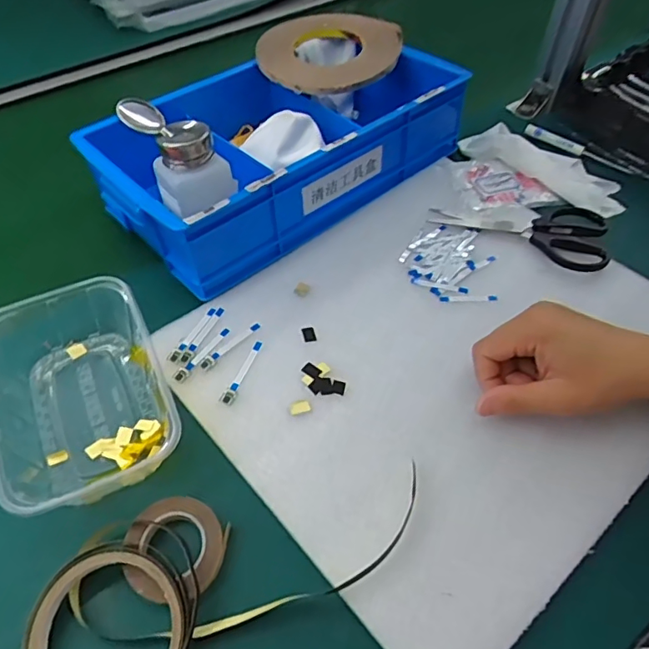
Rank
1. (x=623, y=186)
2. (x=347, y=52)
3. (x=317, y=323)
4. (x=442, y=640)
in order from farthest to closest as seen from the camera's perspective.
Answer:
(x=347, y=52), (x=623, y=186), (x=317, y=323), (x=442, y=640)

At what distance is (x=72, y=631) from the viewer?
318 millimetres

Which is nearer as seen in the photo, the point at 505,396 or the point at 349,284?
the point at 505,396

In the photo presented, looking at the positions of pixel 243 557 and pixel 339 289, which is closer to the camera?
pixel 243 557

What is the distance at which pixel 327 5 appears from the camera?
0.825 meters

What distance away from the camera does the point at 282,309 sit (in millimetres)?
452

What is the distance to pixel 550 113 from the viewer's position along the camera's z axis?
0.616 meters

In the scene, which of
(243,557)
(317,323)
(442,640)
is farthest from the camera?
(317,323)

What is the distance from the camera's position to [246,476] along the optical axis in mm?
374

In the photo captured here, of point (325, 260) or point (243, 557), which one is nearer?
point (243, 557)

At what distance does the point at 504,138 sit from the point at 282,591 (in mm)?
484

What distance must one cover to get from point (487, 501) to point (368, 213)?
0.280 meters

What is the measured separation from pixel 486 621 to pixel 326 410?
169 millimetres

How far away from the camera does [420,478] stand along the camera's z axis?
1.218 ft

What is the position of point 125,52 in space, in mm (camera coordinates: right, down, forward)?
(-291, -398, 776)

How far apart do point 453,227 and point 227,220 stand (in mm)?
214

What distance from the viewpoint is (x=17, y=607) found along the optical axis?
13.11 inches

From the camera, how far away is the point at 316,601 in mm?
325

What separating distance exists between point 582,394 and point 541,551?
0.350 ft

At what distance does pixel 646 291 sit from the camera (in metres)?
0.469

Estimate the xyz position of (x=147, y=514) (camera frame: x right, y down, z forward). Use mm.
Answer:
(-118, 126, 353)

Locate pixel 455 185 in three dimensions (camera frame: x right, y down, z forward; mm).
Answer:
(132, -140, 534)

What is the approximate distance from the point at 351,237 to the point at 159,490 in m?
0.275
